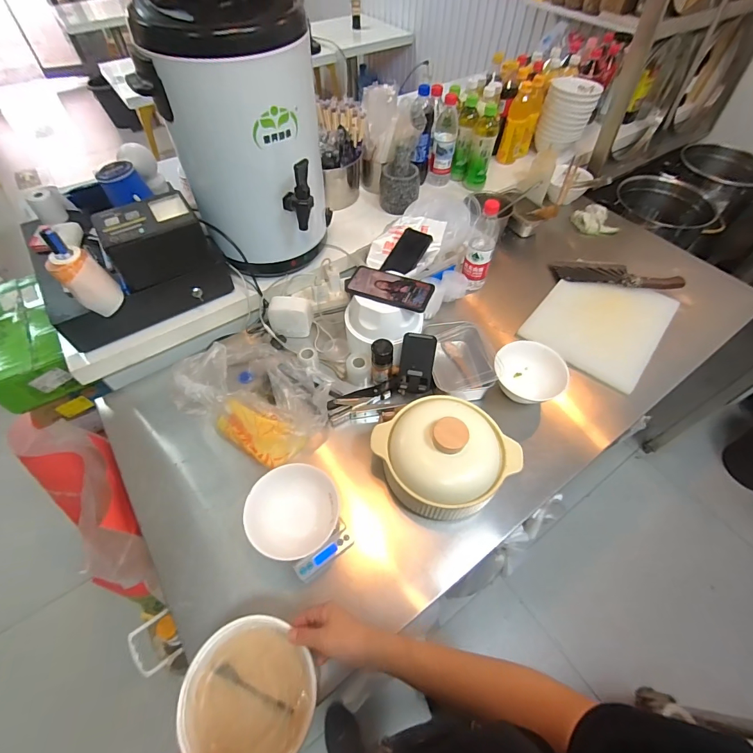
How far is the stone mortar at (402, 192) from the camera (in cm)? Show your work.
Edge pixels: (392, 165), (392, 215)
True span across the line of sight ≈ 13.4 cm
Span in the image = 215 - 165 = 50 px
Focal length ≈ 380 px
Depth = focal length · true span / span in the image = 380 · 13.4 / 50 = 101.8 cm
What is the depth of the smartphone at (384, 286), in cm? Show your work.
Edge pixels: (349, 279), (430, 299)
True span across the line of sight ≈ 16.6 cm
Span in the image = √((430 - 349)² + (299 - 279)²) = 83 px
Depth = focal length · true span / span in the image = 380 · 16.6 / 83 = 76.0 cm
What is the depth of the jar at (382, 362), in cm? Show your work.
Edge pixels: (382, 338), (382, 384)
True span across the line of sight ≈ 9.4 cm
Span in the image = 384 - 338 = 46 px
Depth = focal length · true span / span in the image = 380 · 9.4 / 46 = 77.7 cm
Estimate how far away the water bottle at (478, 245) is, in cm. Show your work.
Edge pixels: (495, 198), (468, 291)
True span across the line of sight ≈ 23.2 cm
Span in the image = √((495 - 468)² + (291 - 198)²) = 97 px
Depth = focal length · true span / span in the image = 380 · 23.2 / 97 = 90.9 cm
